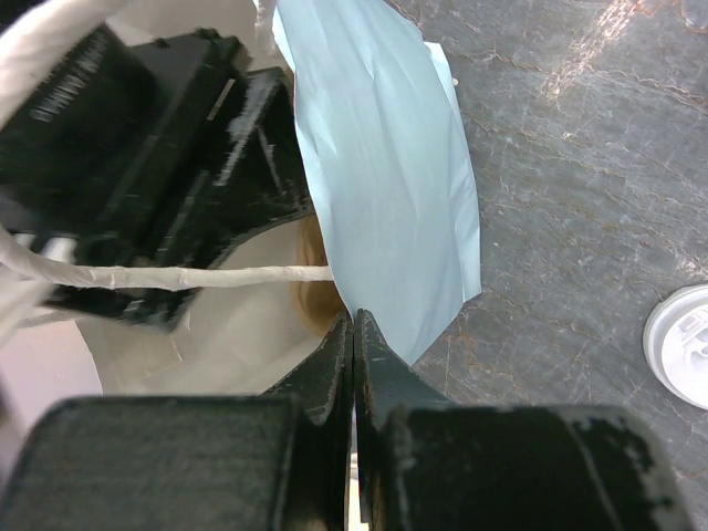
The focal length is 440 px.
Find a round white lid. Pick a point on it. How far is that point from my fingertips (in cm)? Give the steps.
Where the fingertips would meet: pixel (355, 321), depth: about 14.9 cm
Round white lid: pixel (677, 325), depth: about 28.3 cm
Forward = object depth - fingertip depth = 28.3 - 14.9 = 13.4 cm
Right of the fingertips: about 21.1 cm
Down from the fingertips: about 2.0 cm
Total distance = sqrt(forward^2 + right^2 + down^2) = sqrt(13.4^2 + 21.1^2 + 2.0^2) = 25.1 cm
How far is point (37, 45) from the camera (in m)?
0.096
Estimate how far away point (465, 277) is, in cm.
34.3
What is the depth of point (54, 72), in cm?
10.1
